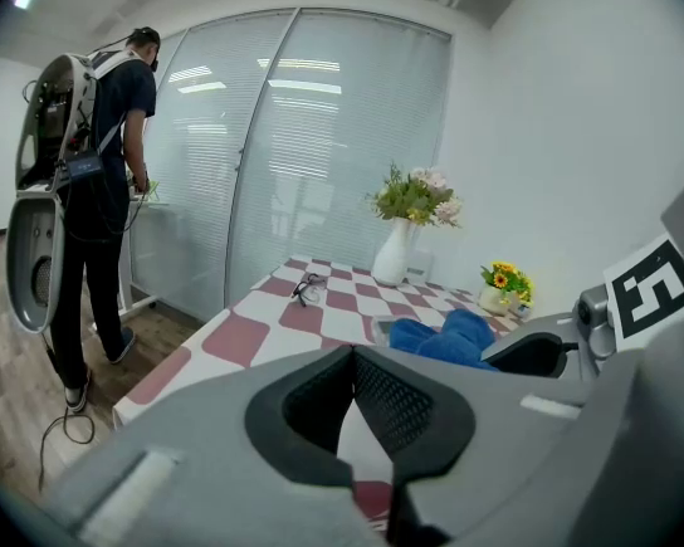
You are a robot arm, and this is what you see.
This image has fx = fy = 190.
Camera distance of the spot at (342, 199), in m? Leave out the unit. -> 0.979
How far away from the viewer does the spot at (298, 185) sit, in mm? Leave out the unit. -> 973
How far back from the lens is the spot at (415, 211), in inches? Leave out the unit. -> 17.8
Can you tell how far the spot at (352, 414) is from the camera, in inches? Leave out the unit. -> 6.2
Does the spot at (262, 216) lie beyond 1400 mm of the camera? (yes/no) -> No
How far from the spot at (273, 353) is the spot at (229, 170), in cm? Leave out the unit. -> 119.0
